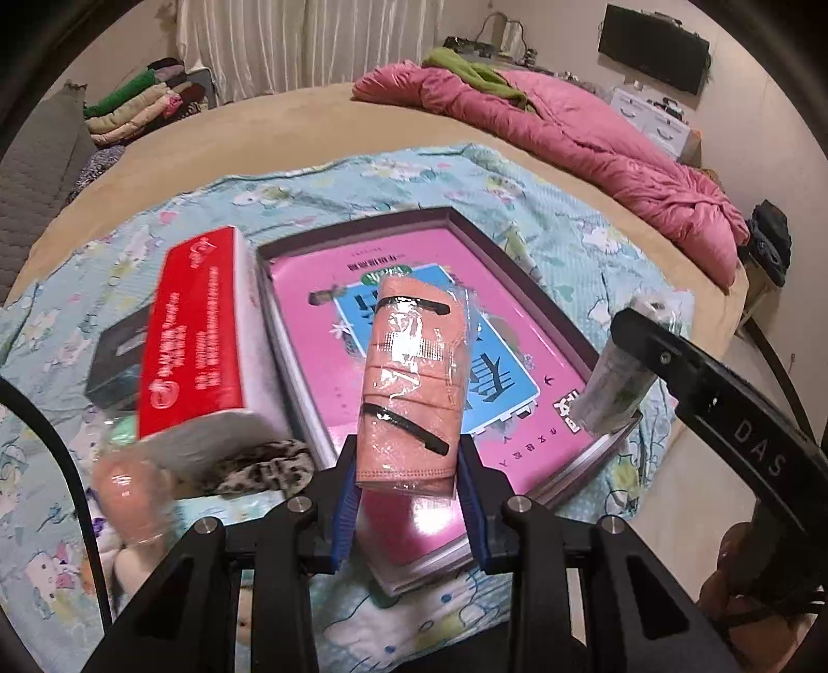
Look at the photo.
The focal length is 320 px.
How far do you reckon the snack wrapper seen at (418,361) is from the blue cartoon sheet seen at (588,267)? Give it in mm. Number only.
336

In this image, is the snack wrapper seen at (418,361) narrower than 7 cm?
Yep

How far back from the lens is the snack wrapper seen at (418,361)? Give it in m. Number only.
0.120

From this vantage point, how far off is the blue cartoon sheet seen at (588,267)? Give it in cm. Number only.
34.4

